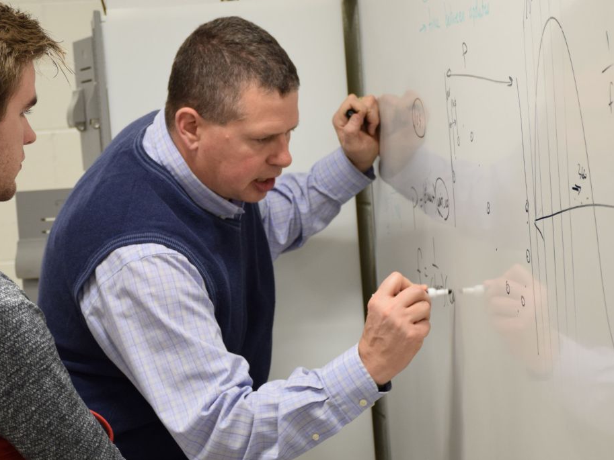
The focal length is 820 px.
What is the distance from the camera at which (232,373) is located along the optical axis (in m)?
1.16

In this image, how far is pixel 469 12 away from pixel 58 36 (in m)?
1.88

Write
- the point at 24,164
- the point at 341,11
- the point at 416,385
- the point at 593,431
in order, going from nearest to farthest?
1. the point at 593,431
2. the point at 416,385
3. the point at 341,11
4. the point at 24,164

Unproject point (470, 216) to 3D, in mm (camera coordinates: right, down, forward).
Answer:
(217, -18, 1128)

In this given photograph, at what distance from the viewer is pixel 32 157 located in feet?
8.59

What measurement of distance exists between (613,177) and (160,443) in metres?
0.88

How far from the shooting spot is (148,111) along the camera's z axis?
5.52 feet

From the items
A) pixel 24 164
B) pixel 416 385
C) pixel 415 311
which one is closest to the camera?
pixel 415 311

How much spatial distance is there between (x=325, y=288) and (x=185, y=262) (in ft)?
1.84

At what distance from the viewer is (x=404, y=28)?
1355mm

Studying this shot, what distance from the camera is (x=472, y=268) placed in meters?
1.14

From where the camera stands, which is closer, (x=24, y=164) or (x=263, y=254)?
(x=263, y=254)

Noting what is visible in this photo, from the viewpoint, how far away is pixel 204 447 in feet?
3.76

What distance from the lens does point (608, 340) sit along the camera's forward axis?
80 centimetres

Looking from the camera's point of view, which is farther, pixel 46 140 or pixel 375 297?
pixel 46 140

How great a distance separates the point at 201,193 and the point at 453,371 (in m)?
0.48

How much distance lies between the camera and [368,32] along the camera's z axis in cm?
157

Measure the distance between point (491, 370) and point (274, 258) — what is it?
2.10ft

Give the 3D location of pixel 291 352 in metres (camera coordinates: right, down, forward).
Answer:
(-0.03, 0.25, 1.70)

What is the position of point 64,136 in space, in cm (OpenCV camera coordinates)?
(-79, -31, 264)

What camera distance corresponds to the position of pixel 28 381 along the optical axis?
0.77 m

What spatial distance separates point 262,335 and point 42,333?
29.0 inches

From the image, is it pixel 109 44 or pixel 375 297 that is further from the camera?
pixel 109 44
